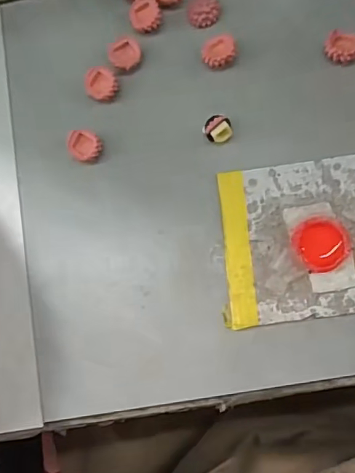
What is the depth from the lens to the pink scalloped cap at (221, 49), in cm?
28.9
